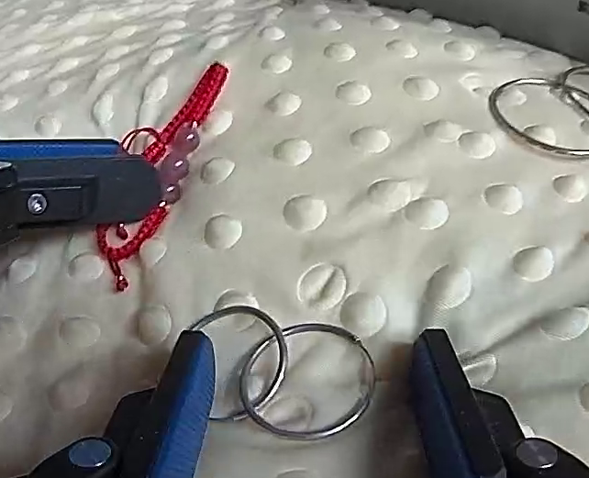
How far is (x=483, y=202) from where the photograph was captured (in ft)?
0.459

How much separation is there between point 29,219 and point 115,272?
0.086 ft

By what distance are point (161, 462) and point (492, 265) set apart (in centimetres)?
8.6

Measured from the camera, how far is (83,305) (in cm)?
13.7

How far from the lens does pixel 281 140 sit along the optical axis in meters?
0.161

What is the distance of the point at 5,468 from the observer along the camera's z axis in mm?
106

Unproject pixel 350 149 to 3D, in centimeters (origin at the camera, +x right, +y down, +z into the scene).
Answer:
(1.6, -2.5, 15.7)

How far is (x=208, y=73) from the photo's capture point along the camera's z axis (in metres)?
0.170

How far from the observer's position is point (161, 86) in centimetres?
18.2

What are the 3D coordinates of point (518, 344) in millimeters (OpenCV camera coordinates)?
(47, 23, 111)

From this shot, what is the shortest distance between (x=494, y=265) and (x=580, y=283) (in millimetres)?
21

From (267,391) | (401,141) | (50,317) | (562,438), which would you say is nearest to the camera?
(562,438)

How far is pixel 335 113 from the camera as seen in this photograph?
0.166 m

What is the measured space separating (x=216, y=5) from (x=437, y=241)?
172mm

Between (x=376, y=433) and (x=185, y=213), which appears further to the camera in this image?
(x=185, y=213)

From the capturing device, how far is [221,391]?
11.6 centimetres

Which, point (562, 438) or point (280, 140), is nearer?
point (562, 438)
